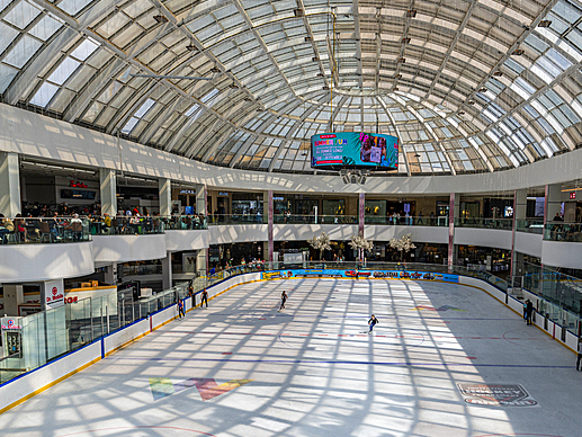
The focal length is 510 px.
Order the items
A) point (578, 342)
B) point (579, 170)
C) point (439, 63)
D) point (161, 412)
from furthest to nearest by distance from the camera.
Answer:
point (439, 63) > point (579, 170) > point (578, 342) > point (161, 412)

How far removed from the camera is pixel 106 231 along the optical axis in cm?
2460

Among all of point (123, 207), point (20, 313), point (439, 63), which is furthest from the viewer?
point (123, 207)

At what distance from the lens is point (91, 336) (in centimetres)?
2059

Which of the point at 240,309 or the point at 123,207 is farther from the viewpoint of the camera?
the point at 123,207

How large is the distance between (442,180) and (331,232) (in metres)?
11.8

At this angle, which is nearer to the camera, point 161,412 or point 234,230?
point 161,412

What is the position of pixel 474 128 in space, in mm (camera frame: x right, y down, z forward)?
(14869, -7129, 40520)

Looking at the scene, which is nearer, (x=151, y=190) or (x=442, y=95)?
(x=442, y=95)

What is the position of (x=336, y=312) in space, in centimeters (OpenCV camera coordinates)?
(272, 551, 2939)

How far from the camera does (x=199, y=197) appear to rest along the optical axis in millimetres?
44319

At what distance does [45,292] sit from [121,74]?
11633 millimetres

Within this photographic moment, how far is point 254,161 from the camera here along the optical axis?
50.4 m

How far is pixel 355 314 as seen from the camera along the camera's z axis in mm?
28715

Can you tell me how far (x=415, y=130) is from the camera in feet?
158

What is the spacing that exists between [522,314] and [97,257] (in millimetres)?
22054

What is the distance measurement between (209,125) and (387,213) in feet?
79.4

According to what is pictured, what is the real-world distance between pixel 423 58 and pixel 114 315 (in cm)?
2334

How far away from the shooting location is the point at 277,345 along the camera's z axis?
2165 cm

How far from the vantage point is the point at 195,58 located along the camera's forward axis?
29.7 metres

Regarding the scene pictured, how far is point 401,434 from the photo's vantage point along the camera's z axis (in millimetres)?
12136

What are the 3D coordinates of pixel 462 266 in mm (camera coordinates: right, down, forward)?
(14944, 4164, 42783)

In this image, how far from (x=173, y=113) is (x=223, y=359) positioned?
1948cm
